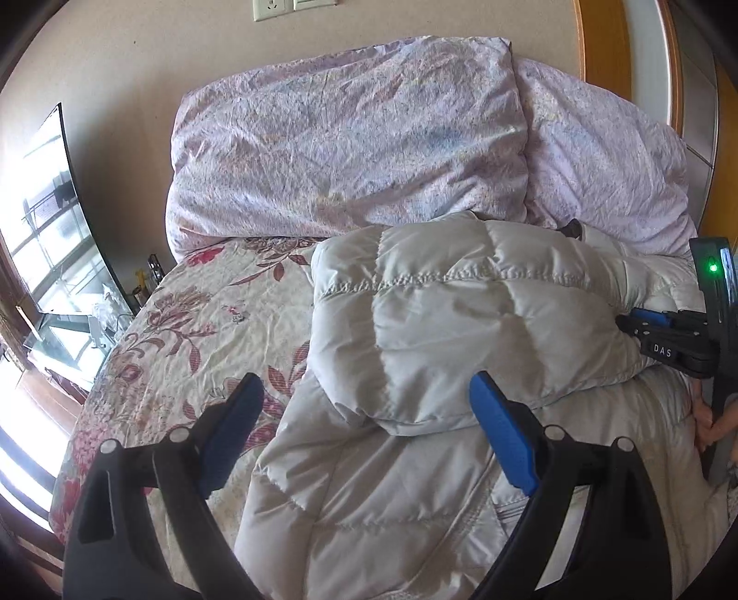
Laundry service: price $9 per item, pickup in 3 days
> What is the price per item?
The price is $9 per item.
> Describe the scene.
A pale quilted padded garment lies partly folded on a bed with a floral cover, with lilac patterned bedding piled behind it. Dark gripper jaws with blue pads reach in from the bottom, and a hand holds another gripper device at the right. A screen stands at the left, reflecting bright light.
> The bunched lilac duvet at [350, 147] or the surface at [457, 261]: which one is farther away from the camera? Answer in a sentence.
From the camera's viewpoint, the farther of the bunched lilac duvet at [350, 147] and the surface at [457, 261] is the bunched lilac duvet at [350, 147].
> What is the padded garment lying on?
The padded garment is lying on a bed with a floral cover.
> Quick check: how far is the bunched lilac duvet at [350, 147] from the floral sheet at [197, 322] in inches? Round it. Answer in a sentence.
The actual distance between the bunched lilac duvet at [350, 147] and the floral sheet at [197, 322] is close to 12 inches.
